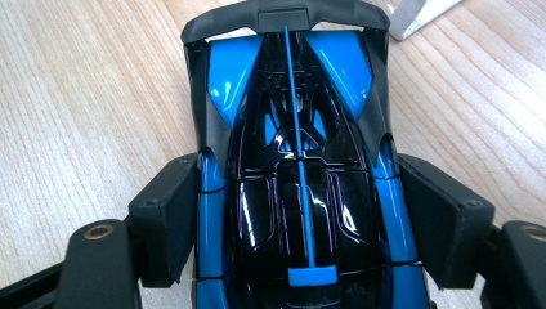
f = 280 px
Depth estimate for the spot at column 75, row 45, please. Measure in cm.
~13.3cm

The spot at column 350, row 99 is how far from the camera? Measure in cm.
~8.1cm

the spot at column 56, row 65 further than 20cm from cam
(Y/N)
N

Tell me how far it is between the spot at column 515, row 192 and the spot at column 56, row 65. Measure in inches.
~8.0in

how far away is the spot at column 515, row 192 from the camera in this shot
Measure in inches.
~4.2in

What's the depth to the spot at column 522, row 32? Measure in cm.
~13.1cm

